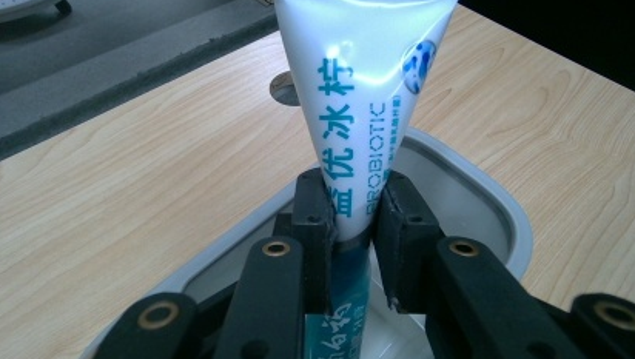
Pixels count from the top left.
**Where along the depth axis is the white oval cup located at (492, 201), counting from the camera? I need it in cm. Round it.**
I'd estimate 12 cm.

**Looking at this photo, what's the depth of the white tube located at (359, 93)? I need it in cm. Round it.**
About 7 cm.

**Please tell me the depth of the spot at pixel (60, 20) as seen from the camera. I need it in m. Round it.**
I'd estimate 1.34 m.

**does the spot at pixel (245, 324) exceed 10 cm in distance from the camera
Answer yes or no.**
no

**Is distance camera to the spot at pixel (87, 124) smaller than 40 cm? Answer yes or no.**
yes

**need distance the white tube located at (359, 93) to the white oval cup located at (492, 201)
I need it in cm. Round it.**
Around 8 cm, point to point.

